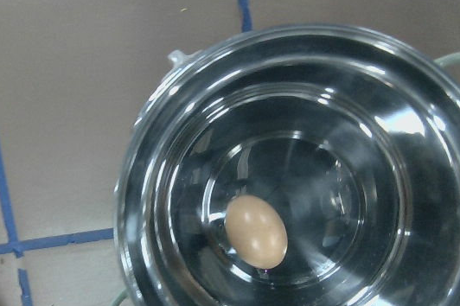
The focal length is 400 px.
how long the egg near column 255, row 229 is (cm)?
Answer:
Around 6.3 centimeters, longest side.
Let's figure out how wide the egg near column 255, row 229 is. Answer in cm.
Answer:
4.5 centimeters, roughly.
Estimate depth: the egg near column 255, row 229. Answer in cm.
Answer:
About 31.4 centimeters from the camera.
